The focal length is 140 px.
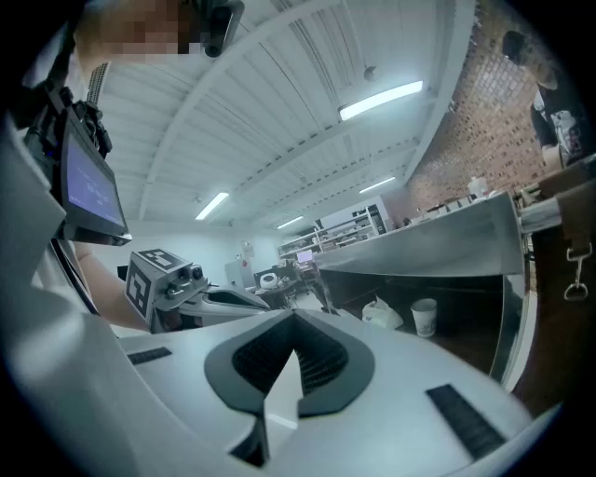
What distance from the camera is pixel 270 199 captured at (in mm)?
3431

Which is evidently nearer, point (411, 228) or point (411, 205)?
point (411, 228)

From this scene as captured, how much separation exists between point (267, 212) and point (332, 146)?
245.3 centimetres

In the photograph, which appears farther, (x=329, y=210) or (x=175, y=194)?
(x=329, y=210)

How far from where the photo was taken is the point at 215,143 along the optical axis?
140.8 centimetres

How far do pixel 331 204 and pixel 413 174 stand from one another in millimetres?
2353

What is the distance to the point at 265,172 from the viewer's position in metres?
2.27

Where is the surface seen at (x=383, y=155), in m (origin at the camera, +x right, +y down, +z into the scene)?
(1.780, -1.725, 2.462)

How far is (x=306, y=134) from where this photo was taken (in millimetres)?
1747

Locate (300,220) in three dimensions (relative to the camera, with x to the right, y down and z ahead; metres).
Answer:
(0.050, -0.513, 4.316)

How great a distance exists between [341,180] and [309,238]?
72.68 inches

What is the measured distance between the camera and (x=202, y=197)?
2436 mm

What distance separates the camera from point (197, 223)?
3203 mm

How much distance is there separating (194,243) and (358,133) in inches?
163.15

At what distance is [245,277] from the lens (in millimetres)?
3329

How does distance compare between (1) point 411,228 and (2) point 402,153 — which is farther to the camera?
(2) point 402,153

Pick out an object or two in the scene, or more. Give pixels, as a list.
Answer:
- crumpled white bag (380, 315)
- white paper cup (424, 317)

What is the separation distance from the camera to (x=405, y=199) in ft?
11.32
